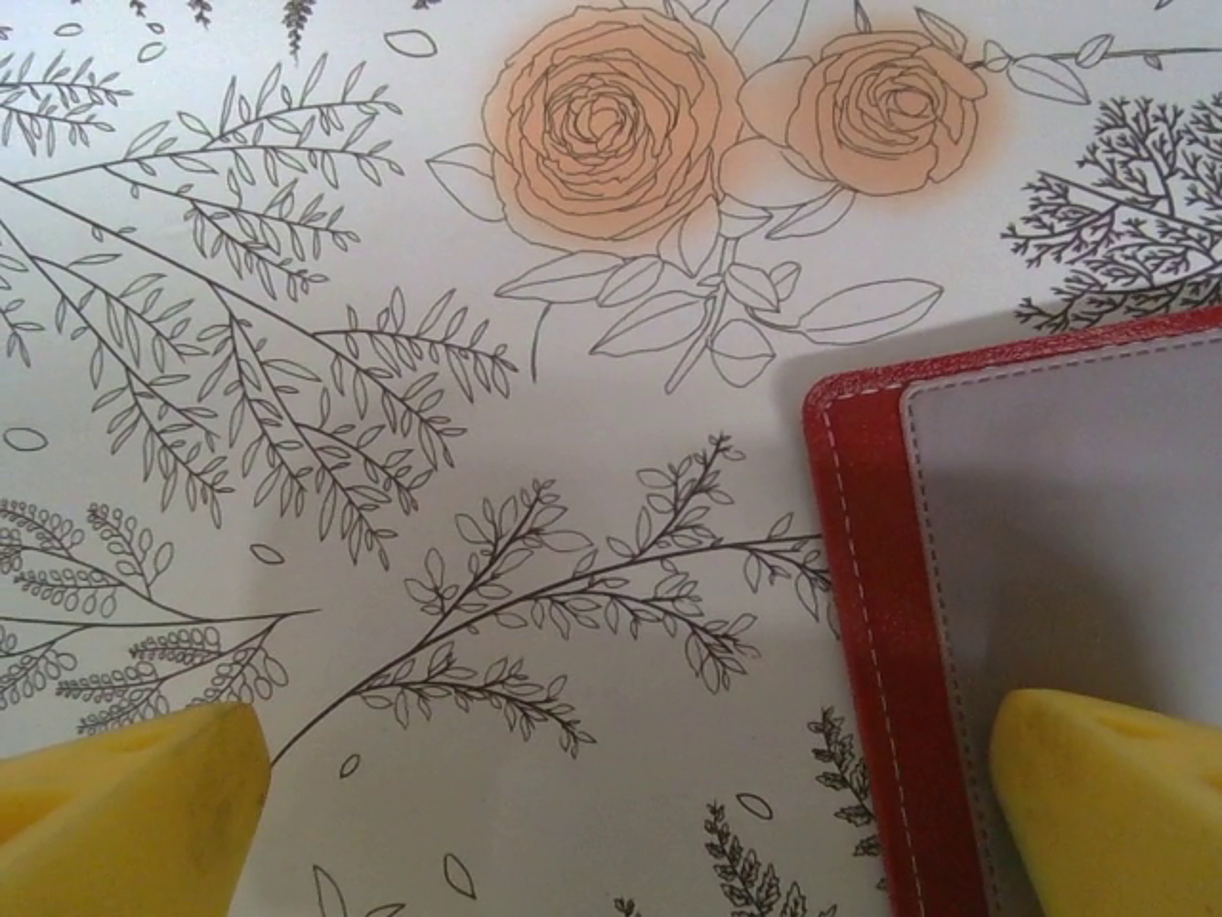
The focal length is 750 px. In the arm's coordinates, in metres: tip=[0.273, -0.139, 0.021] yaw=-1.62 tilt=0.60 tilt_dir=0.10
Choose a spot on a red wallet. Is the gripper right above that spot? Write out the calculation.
Red wallet: pixel (982, 472)
Spot straight below the gripper: (638, 716)
Error right in the image ≈ 0.045 m
Error up in the image ≈ 0.032 m
Image right, in the arm's axes = (cos(yaw), sin(yaw)) = (cos(-1.62), sin(-1.62)) = (-0.049, -0.999)
Image up, in the arm's axes = (-sin(yaw), cos(yaw)) = (0.999, -0.049)
Move = error right · image right + error up · image up = 0.045 · (-0.049, -0.999) + 0.032 · (0.999, -0.049) = (0.030, -0.047) m
New position = tip + move = (0.273, -0.139) + (0.030, -0.047) = (0.303, -0.186) m
Distance to move = √(0.030² + (-0.047)²) = 0.056 m
Lined up (within 0.02 m)? 0.056 ≥ 0.02, so no
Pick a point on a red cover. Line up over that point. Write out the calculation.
Red cover: pixel (850, 415)
Spot straight below the gripper: (638, 716)
Error right in the image ≈ 0.029 m
Error up in the image ≈ 0.040 m
Image right, in the arm's axes = (cos(yaw), sin(yaw)) = (cos(-1.62), sin(-1.62)) = (-0.049, -0.999)
Image up, in the arm's axes = (-sin(yaw), cos(yaw)) = (0.999, -0.049)
Move = error right · image right + error up · image up = 0.029 · (-0.049, -0.999) + 0.040 · (0.999, -0.049) = (0.039, -0.031) m
New position = tip + move = (0.273, -0.139) + (0.039, -0.031) = (0.312, -0.170) m
Distance to move = √(0.039² + (-0.031)²) = 0.050 m
Lined up to begin with (within 0.02 m)? 0.050 ≥ 0.02, so no
